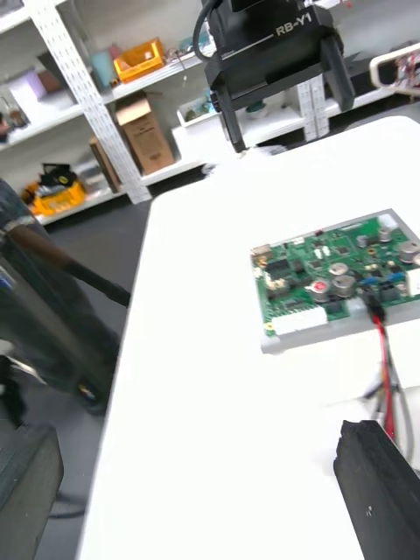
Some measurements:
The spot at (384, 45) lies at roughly 2.53 metres from the camera.
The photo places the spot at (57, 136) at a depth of 2.71 metres.
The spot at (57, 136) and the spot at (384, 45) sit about 2.60 metres from each other.
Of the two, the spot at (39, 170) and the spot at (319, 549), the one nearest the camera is the spot at (319, 549).
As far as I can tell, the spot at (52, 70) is 2.24 metres from the camera.
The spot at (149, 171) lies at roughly 2.66 metres from the camera.
